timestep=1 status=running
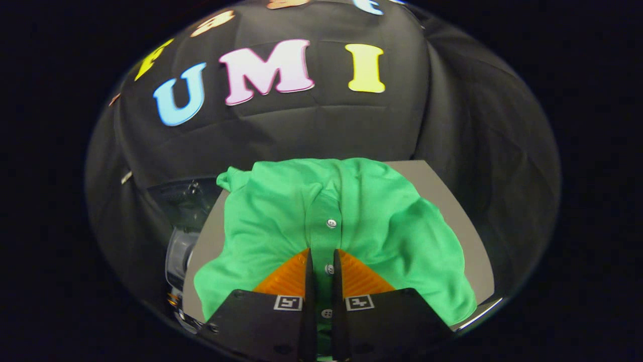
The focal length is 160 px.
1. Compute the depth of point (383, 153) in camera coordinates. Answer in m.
0.758 m.
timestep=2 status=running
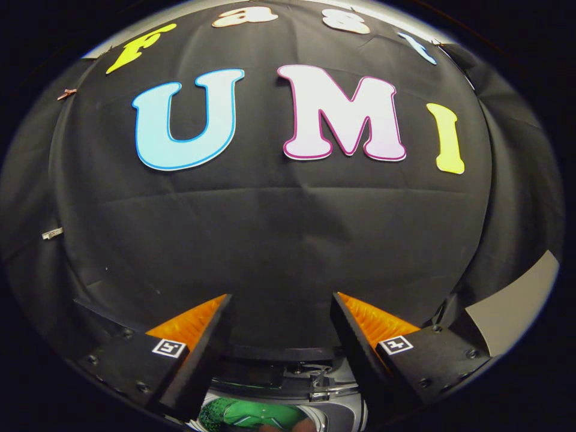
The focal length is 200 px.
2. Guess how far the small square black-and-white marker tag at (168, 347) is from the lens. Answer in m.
0.058 m.
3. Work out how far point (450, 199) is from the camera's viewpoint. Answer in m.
0.494 m.
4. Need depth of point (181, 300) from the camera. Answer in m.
0.506 m.
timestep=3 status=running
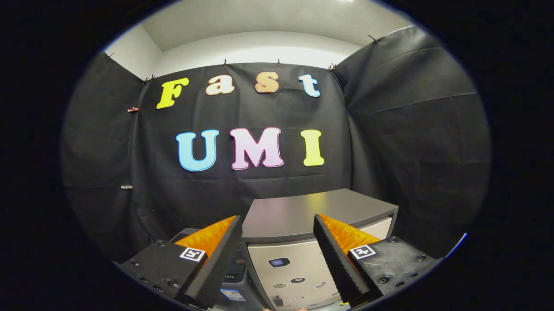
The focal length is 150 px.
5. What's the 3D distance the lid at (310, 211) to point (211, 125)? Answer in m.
0.882 m.
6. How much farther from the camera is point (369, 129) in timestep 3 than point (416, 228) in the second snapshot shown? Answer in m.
0.379 m.
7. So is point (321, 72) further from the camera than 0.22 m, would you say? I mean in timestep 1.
Yes.
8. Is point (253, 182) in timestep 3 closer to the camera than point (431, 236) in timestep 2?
No.
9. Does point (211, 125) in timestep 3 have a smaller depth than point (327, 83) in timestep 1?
No.
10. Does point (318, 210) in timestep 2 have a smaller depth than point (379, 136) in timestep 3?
Yes.
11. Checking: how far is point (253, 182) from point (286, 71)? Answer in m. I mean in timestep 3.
1.074 m.
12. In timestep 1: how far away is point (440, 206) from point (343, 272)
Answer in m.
0.184 m.
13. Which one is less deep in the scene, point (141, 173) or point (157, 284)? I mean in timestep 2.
Point (141, 173).
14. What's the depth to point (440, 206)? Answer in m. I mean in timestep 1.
0.196 m.
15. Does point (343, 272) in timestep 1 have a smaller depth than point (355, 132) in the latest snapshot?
Yes.
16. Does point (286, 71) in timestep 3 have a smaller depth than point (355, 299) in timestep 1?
No.
